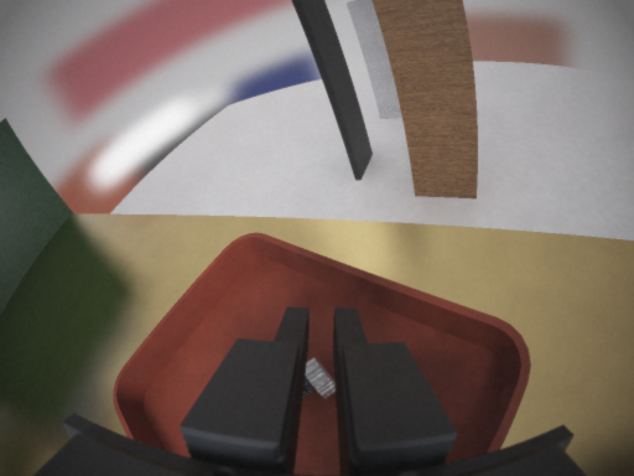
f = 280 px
Report the point-to-point distance between the bolt @ 317,379 and the tray @ 299,277. Use a full sentence.

A straight line from the bolt @ 317,379 to the tray @ 299,277 would be 9.7 centimetres long.

Estimate the distance between the camera and the tray @ 299,277. Use a full sentence.

The tray @ 299,277 has a depth from the camera of 22.0 centimetres.

Check which of the bolt @ 317,379 and pixel 131,243 is farther from the camera. Use a full sentence.

For the bolt @ 317,379 versus pixel 131,243, the deeper object is pixel 131,243.

Tell me the distance from the viewpoint to pixel 597,161. Use a full sentence.

Pixel 597,161 sits 116.6 centimetres from the camera.

Is pixel 334,206 nearer the camera than pixel 110,350, or is it the reverse? Use a full sentence.

Of the two, pixel 334,206 and pixel 110,350, the one nearest the camera is pixel 110,350.

Measure how far pixel 603,210 and pixel 597,161 are from each other. Use a full sentence.

The distance of pixel 603,210 from pixel 597,161 is about 54.0 centimetres.

